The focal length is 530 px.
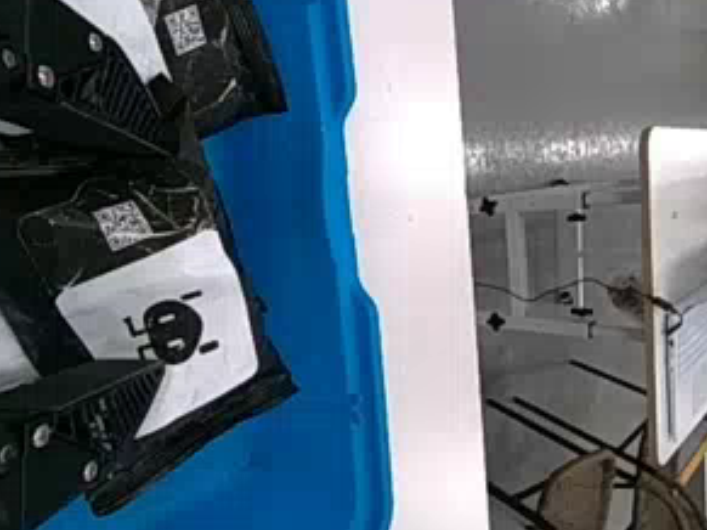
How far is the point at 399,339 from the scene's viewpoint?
1.212ft

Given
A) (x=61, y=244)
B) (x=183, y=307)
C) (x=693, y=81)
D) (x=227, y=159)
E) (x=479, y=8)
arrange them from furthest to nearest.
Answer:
(x=693, y=81) → (x=479, y=8) → (x=227, y=159) → (x=183, y=307) → (x=61, y=244)

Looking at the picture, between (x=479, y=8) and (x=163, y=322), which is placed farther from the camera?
(x=479, y=8)

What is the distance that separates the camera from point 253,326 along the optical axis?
7.73 inches

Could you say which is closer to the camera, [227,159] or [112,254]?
[112,254]

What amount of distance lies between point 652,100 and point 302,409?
3.26 m

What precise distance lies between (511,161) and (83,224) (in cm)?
195.1

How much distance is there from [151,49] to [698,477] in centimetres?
481.8

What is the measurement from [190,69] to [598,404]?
275.6 centimetres

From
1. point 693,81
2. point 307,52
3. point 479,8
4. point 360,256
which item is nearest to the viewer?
point 307,52

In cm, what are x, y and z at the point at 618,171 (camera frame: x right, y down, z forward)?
(130.6, -46.4, 260.9)

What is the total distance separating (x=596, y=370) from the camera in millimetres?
2323

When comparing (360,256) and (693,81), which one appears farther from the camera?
(693,81)

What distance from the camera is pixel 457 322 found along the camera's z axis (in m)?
0.41

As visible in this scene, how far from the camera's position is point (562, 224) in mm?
2147

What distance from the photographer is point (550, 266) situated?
209.2cm

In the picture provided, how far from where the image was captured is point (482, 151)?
1.82 meters

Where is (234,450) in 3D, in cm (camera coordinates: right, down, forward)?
(-6.3, 9.8, 27.6)

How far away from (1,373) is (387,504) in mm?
169

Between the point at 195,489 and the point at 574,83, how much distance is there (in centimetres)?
241.2

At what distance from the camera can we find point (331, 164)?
0.735 feet

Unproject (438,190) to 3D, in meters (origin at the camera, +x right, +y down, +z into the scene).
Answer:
(0.062, -0.055, 0.390)

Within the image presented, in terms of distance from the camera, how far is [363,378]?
0.778ft
